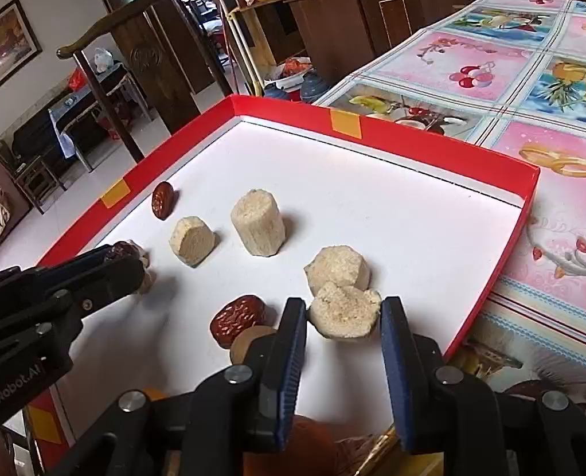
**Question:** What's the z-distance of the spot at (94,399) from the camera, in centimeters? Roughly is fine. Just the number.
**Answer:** 16

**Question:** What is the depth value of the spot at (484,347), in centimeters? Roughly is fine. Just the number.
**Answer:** 12

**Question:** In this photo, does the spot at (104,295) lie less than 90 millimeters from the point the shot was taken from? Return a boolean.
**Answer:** false

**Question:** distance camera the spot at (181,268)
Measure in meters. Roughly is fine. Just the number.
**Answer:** 0.20

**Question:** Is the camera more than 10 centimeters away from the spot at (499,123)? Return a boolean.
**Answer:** true

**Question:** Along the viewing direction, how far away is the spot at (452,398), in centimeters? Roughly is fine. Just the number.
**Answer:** 7

